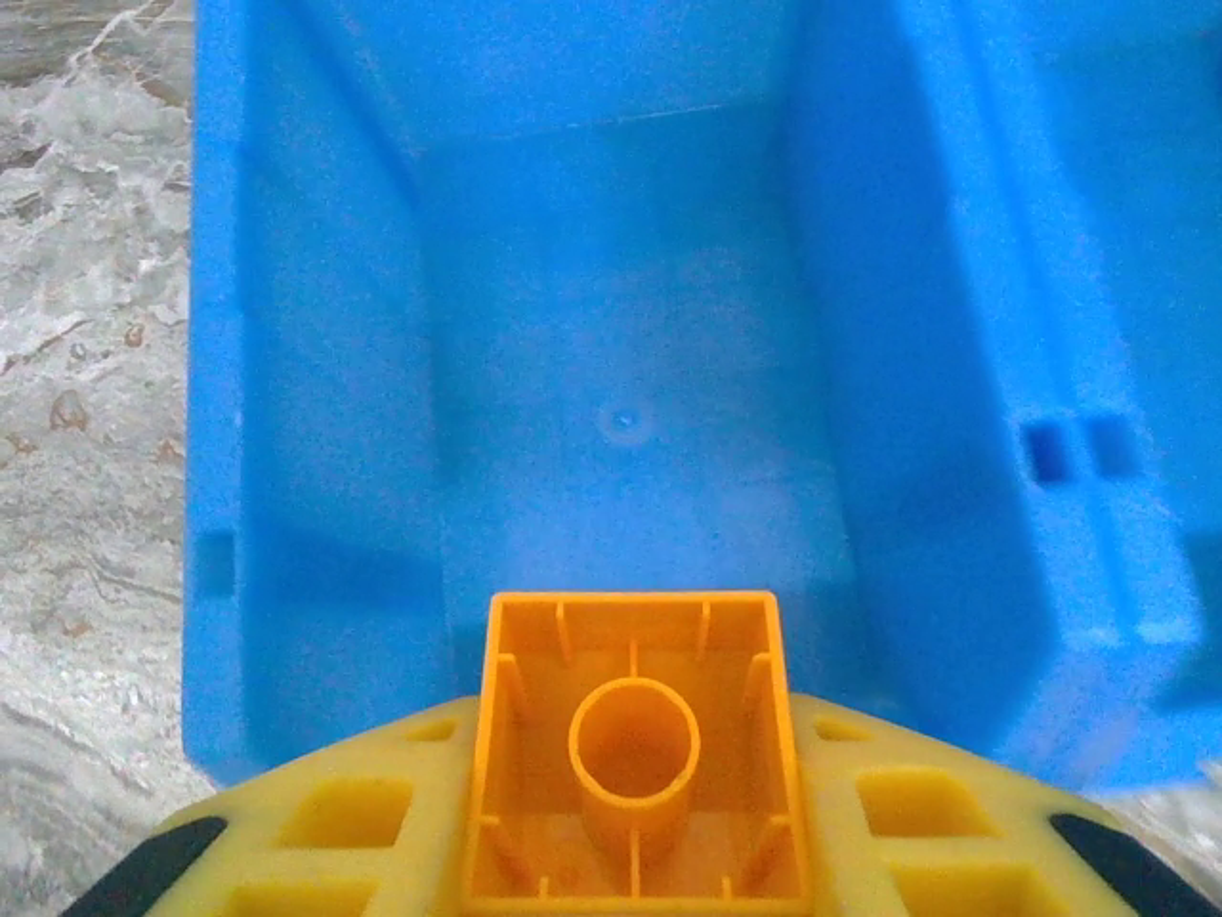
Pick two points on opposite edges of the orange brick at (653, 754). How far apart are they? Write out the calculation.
Physical size ≈ 3.3 cm
Endpoints: (474, 754), (797, 754)
Apparent size = 797 - 474 = 323 px
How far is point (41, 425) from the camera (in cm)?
25.8
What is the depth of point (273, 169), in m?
0.163
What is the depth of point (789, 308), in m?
0.246
